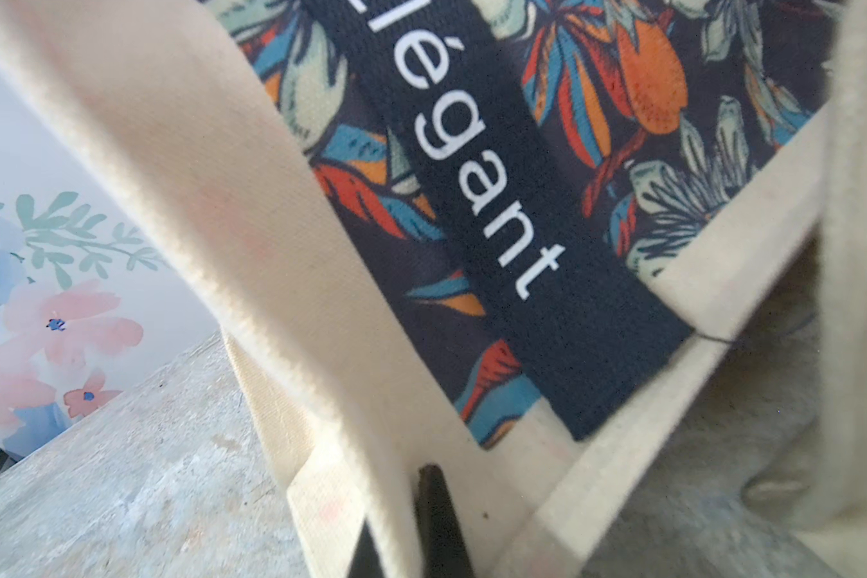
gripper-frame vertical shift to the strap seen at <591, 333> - up by 0.9 inches
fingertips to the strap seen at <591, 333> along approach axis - 0.9 inches
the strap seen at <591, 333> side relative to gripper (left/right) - right
